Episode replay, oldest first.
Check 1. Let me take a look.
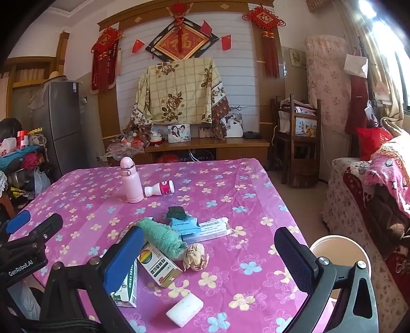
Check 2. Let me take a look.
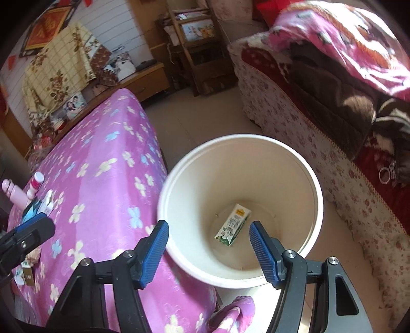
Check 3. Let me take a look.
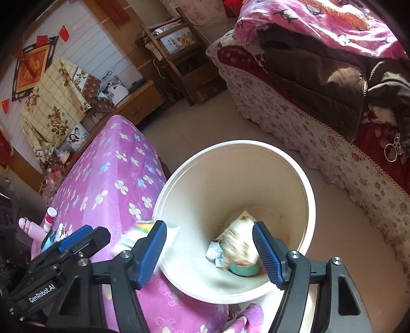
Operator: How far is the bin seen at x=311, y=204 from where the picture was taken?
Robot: Around 16.3 cm.
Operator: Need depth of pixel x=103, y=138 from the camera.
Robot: Depth: 48.3 cm.
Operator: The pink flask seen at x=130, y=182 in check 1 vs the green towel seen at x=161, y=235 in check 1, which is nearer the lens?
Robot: Closer: the green towel
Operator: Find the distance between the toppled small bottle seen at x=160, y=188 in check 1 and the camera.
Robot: Maybe 55.4 cm.
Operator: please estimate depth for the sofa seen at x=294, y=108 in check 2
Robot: 39.8 cm or so.
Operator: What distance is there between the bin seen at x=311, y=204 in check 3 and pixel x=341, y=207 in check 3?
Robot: roughly 42.3 cm
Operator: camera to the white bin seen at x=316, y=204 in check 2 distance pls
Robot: 18.7 cm or so.
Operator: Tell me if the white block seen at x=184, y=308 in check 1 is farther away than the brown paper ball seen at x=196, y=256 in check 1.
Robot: no
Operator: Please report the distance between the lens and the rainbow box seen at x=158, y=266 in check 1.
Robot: Close to 25.9 cm.
